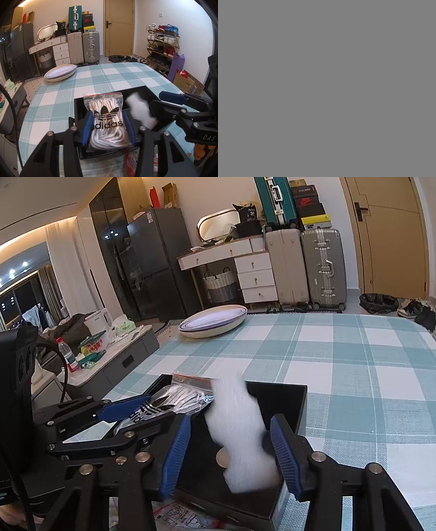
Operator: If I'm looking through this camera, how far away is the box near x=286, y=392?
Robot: About 0.6ft
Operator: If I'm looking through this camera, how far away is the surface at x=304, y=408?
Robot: About 0.5ft
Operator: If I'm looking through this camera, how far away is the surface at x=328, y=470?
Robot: About 0.2ft
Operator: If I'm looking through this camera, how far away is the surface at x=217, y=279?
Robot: About 6.4ft
